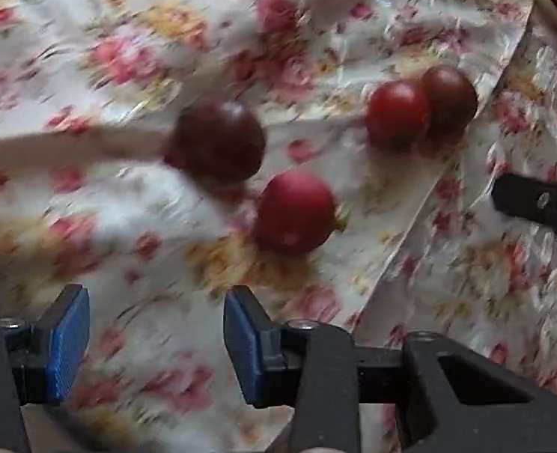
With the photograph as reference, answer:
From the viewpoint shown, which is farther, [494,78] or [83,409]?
[494,78]

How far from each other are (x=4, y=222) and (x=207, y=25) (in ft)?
0.424

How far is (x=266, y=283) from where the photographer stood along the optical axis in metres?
0.238

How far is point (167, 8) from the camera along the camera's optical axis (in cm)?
24.3

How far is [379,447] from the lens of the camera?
0.241 m

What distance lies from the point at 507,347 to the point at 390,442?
8.5 centimetres

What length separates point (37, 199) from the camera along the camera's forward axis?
0.678 feet

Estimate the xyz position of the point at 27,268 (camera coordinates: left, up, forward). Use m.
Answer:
(0.098, -0.018, 0.204)

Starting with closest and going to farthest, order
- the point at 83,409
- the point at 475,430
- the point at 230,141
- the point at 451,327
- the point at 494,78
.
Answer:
the point at 475,430 → the point at 83,409 → the point at 230,141 → the point at 451,327 → the point at 494,78

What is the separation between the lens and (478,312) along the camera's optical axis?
11.03 inches

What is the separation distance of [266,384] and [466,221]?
21.7 cm

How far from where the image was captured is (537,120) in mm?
330

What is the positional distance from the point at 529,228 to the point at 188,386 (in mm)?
212

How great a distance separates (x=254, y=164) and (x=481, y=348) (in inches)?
6.00

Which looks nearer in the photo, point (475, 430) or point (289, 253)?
point (475, 430)

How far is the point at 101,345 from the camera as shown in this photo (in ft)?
0.688

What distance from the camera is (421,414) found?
0.269 ft

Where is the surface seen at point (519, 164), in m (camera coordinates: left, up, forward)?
(-0.147, 0.033, 0.314)

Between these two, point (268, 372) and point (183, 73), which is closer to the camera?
point (268, 372)

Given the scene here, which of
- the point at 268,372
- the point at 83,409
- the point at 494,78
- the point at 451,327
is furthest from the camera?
the point at 494,78

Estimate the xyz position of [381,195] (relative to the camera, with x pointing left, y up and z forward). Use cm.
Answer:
(-5.2, 1.5, 28.0)

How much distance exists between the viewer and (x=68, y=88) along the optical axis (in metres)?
0.217

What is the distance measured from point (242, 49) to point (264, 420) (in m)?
0.168
